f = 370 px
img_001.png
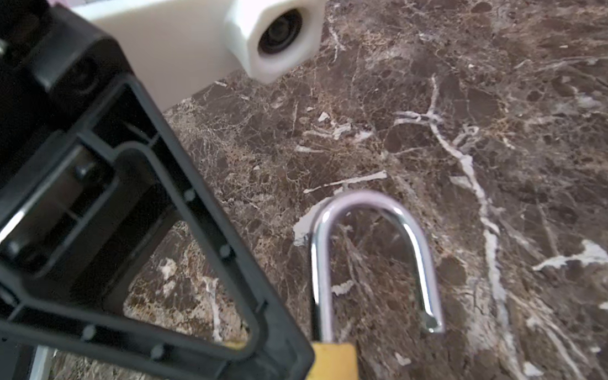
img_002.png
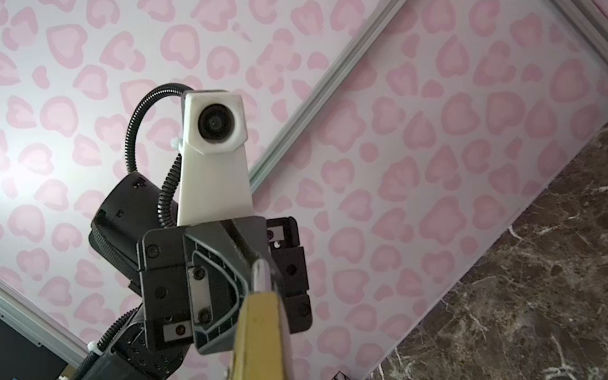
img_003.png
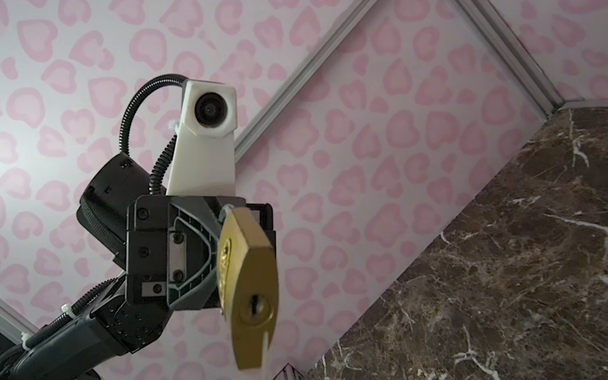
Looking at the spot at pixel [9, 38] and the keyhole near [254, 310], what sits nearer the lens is the keyhole near [254, 310].
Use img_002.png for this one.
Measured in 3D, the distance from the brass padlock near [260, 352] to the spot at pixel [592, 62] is 85.6 cm.
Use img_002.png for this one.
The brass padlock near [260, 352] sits 8.1 cm from the camera.
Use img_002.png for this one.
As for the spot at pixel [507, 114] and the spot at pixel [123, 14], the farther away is the spot at pixel [507, 114].
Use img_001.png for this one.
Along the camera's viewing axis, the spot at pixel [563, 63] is 28.8 cm out.
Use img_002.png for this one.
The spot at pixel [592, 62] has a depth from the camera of 72.6 cm.
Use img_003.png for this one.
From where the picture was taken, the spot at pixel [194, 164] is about 24.4 cm away.
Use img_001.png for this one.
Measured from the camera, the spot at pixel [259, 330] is 8.0 cm away.
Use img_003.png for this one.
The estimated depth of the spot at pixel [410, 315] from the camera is 65.4 cm.
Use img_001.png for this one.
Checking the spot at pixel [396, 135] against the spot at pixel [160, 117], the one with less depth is the spot at pixel [160, 117].
